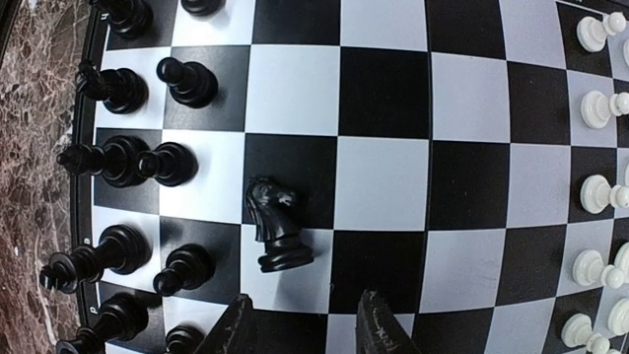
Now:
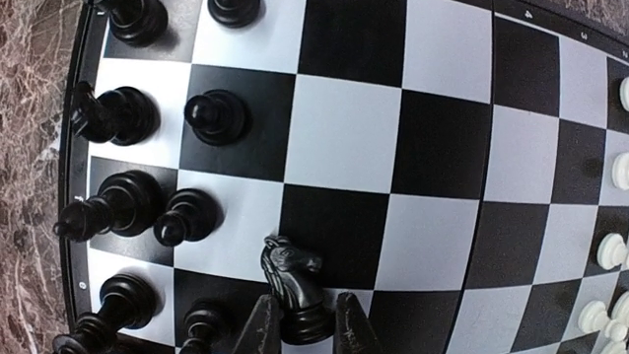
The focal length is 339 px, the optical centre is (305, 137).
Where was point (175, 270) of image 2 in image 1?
[161, 217]
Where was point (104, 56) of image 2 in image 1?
[106, 49]
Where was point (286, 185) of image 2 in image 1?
[247, 134]
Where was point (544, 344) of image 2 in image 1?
[536, 298]
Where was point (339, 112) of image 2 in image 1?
[287, 71]
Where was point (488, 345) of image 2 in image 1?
[468, 296]
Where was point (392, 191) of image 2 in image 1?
[340, 134]
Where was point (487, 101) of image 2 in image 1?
[424, 49]
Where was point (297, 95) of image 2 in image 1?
[252, 61]
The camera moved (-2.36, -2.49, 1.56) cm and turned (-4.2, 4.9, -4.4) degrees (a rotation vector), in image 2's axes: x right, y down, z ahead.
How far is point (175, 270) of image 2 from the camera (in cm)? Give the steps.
Match in image 1: (161, 217)
Lens distortion: too large to triangulate
Estimated depth: about 9.5 cm
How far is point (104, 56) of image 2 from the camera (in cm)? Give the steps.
Match in image 1: (106, 49)
Lens distortion: too large to triangulate
Estimated depth: about 9.4 cm
